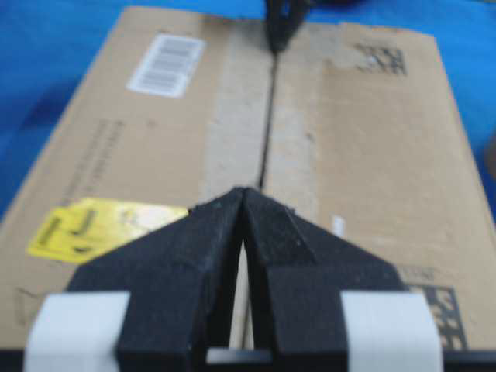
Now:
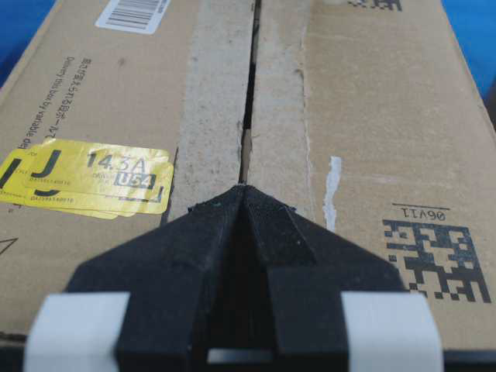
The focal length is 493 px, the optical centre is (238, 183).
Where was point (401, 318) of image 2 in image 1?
moved
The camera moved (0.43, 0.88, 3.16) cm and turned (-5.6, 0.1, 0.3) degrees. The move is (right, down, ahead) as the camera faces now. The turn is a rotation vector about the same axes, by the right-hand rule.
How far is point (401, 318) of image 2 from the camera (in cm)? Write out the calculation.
In image 1: it moved, so can't triangulate
Estimated depth: about 6.7 cm
